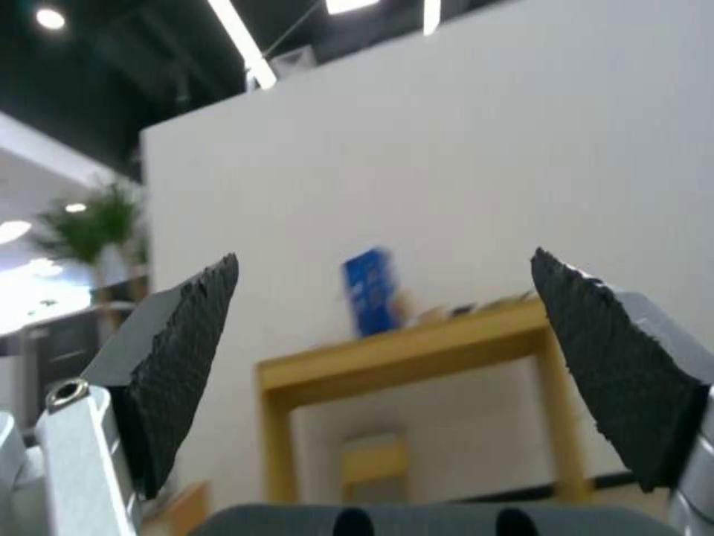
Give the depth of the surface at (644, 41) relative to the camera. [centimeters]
Around 202.2 centimeters.
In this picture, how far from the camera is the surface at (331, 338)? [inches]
About 84.1 inches from the camera.
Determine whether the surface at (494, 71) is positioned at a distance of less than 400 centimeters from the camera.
yes
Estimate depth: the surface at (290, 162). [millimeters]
The camera is 2266 millimeters from the surface at (290, 162).
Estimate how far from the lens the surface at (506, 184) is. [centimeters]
Roughly 207.9 centimeters from the viewpoint.
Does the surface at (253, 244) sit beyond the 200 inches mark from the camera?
no
